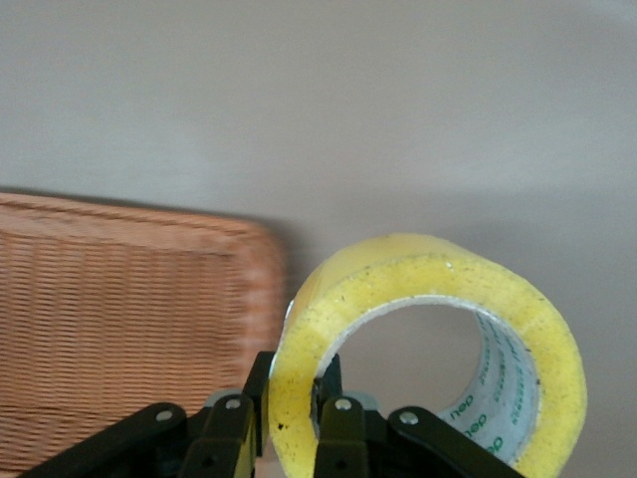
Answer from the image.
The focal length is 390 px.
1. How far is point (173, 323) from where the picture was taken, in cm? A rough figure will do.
36
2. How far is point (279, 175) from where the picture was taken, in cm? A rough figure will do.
35
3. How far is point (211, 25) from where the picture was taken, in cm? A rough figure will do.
33
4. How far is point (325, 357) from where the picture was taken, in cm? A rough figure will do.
13
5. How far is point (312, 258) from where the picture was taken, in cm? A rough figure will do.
36
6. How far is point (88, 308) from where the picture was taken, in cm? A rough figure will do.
36
